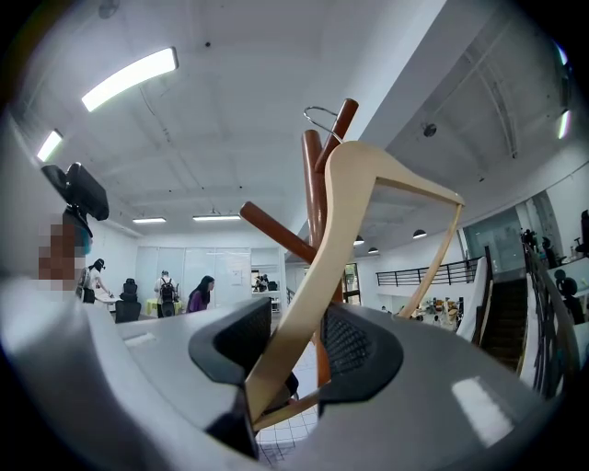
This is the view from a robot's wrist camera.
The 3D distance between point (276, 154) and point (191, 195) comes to 2.85 m.
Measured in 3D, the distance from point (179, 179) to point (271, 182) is 2.46 m.
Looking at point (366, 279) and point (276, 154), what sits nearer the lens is point (276, 154).
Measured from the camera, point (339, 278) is 0.09 m away.
